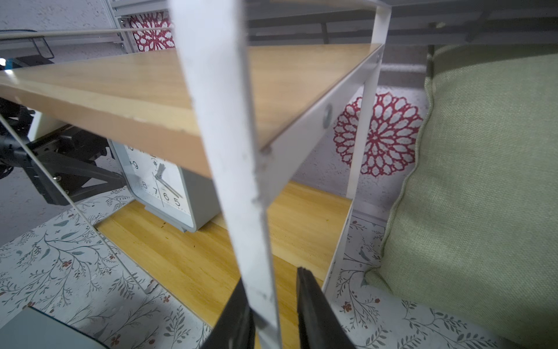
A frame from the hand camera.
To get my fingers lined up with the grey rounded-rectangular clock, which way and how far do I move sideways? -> left: 11.6 cm
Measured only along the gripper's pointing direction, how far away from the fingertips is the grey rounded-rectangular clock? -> 12.6 cm
